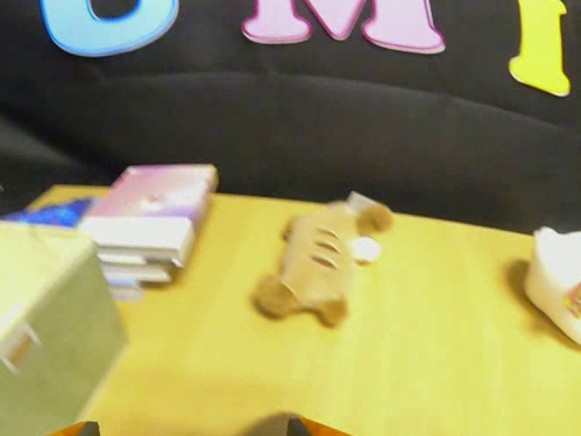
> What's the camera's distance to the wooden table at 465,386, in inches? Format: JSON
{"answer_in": 14.0}
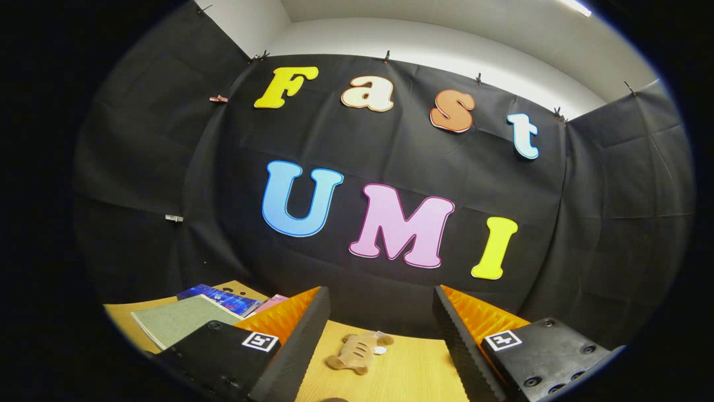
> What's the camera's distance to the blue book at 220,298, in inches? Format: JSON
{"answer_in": 22.1}
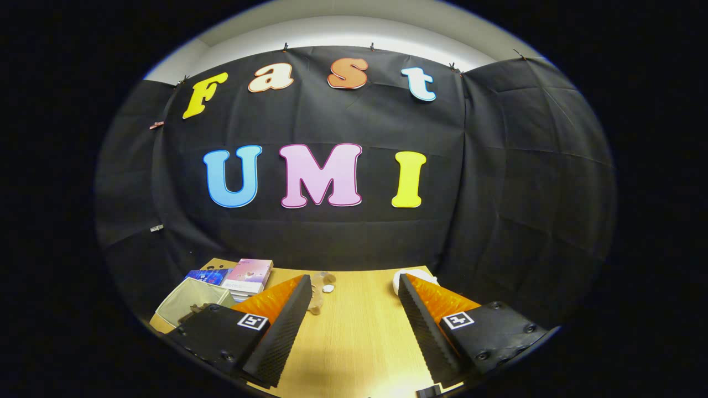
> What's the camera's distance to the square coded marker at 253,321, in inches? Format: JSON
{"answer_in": 2.3}
